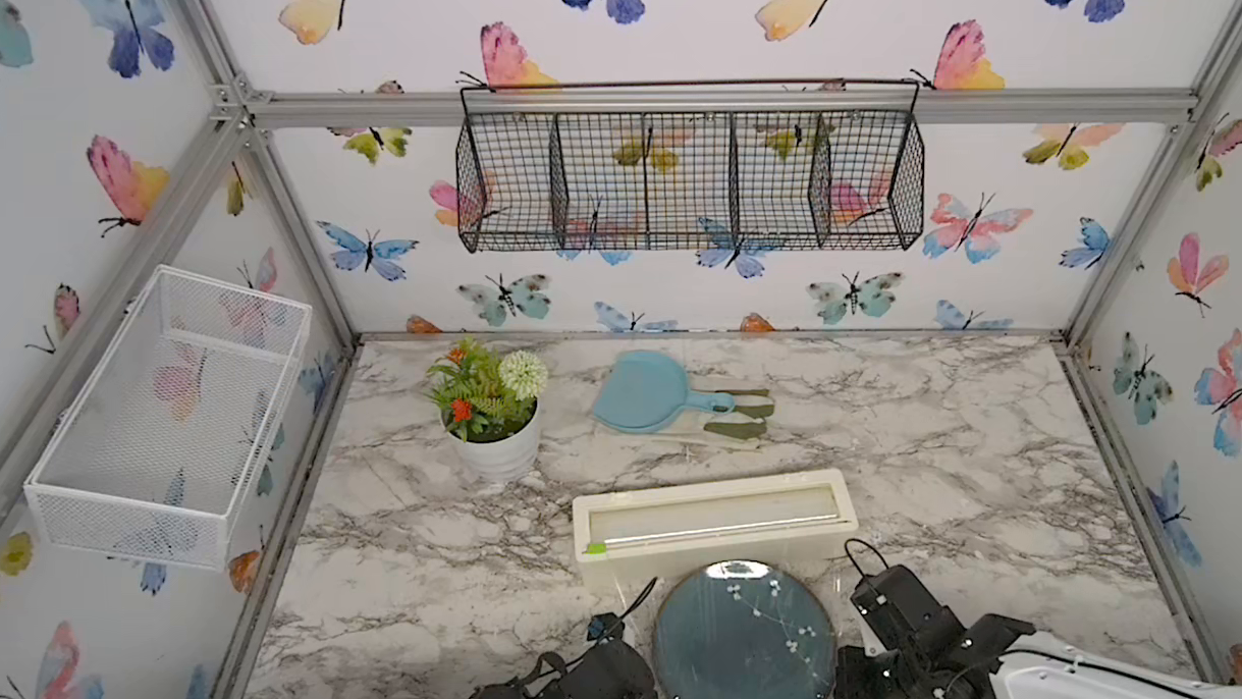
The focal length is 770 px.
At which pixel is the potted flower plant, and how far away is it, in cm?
(488, 405), 90.4 cm
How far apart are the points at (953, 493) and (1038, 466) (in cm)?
13.3
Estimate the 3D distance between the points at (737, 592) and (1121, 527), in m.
0.53
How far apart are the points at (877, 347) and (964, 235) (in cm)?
21.0
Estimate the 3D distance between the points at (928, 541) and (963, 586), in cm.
7.0
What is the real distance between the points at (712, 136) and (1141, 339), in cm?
69.6
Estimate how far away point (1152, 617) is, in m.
0.94
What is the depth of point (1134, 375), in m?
1.13
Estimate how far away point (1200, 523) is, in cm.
102.0
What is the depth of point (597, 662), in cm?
66.1
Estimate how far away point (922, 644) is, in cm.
68.2
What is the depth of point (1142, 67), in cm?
93.6
